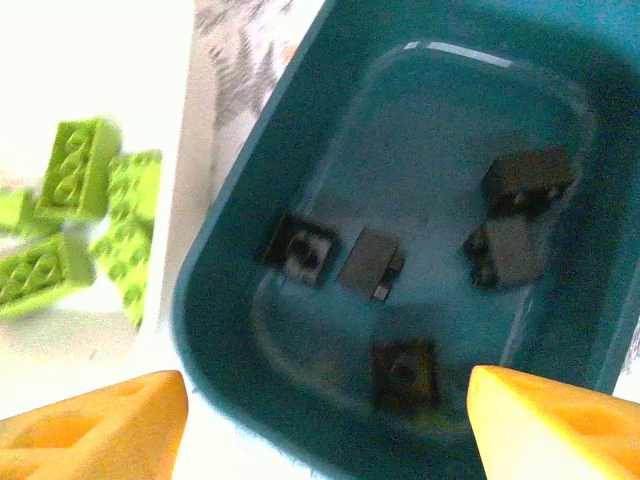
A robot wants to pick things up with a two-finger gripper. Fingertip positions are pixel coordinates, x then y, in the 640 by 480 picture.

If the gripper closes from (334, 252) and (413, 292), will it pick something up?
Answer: Yes

